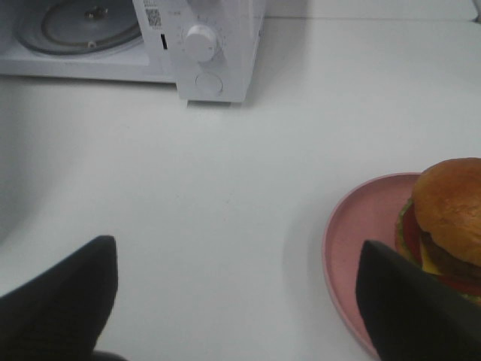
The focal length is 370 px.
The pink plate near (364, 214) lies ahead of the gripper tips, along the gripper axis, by 22.9 cm.
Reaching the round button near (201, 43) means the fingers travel 3.8 cm left, 5.1 cm up and 35.0 cm forward.
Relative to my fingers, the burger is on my right.
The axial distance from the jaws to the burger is 13.2 cm.
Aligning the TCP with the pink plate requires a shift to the right.
